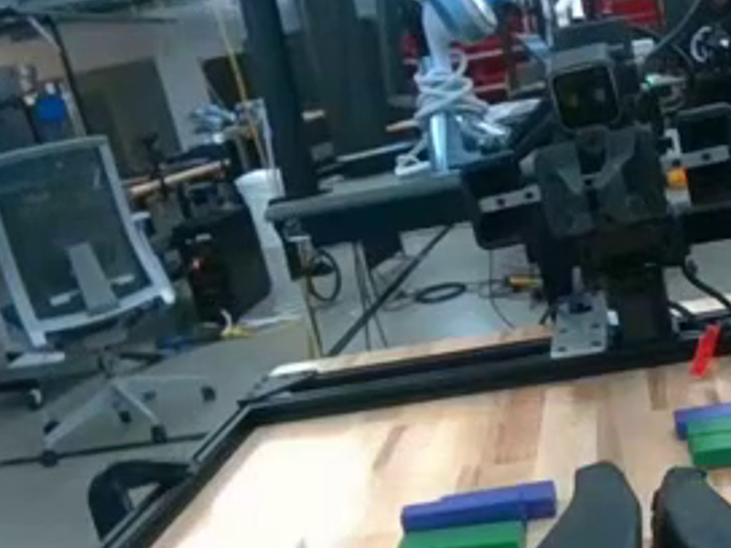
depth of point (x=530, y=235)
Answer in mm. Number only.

607

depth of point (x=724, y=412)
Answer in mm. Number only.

568

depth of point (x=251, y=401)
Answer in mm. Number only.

850

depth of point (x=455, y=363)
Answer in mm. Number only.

834

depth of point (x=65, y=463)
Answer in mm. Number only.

3530

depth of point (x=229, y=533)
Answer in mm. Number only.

627

